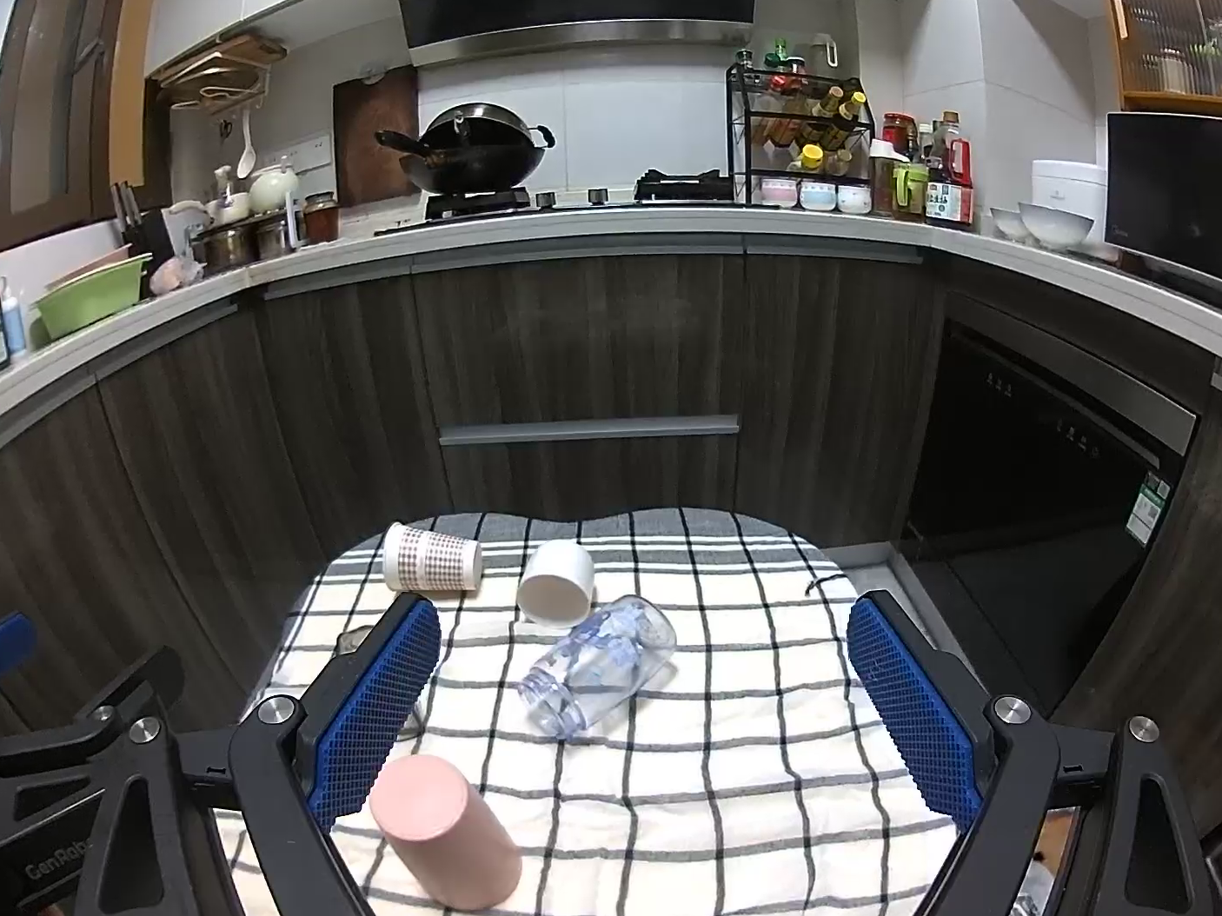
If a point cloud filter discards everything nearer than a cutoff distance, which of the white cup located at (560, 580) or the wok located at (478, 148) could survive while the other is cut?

the wok

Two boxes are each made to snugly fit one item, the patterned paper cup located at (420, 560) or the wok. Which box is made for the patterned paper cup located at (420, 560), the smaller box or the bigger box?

the smaller box

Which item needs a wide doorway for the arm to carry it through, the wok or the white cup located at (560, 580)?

the wok

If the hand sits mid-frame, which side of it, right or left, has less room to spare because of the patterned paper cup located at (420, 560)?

left

